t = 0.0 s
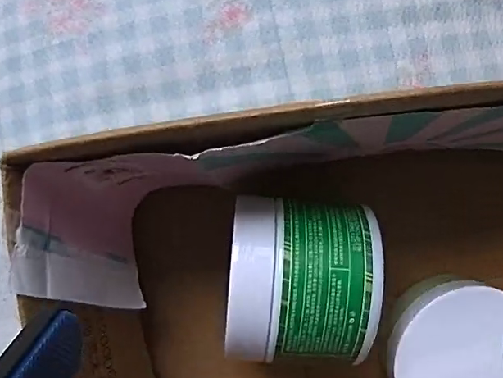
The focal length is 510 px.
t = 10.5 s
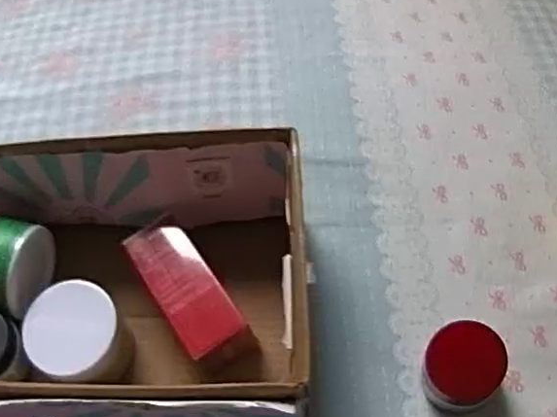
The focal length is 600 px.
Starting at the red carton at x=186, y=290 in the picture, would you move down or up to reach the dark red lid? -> down
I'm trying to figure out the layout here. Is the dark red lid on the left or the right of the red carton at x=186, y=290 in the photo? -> right
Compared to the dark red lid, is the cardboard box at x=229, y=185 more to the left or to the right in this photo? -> left
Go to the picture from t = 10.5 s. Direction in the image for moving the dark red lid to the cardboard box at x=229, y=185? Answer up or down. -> up
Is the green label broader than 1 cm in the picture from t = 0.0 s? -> yes
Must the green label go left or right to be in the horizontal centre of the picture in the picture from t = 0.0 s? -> left
